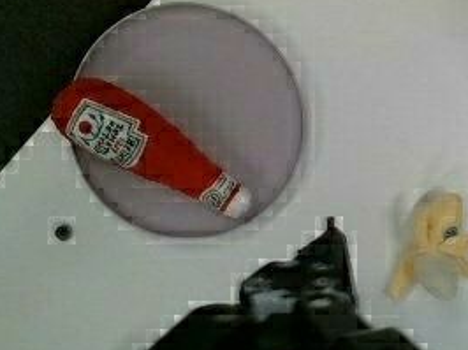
So how far is the large flat white table at x=426, y=88 from the soft red ketchup bottle at x=146, y=148? -> Best guess: 307 mm.
How far away from the viewer does the small pale yellow-tan toy banana at x=433, y=245 sit? -> It's roughly 604 mm from the lens.
is the soft red ketchup bottle at x=146, y=148 thinner than 49 mm across
Write 1 for yes and 0 for no. -> 0
Find the distance between the large flat white table at x=426, y=88 and the camera. -> About 607 mm.
What does the soft red ketchup bottle at x=146, y=148 measure lengthwise? -> Looks like 208 mm.
For this image, determine the depth of the round grey plate at x=238, y=72. -> 601 mm from the camera.
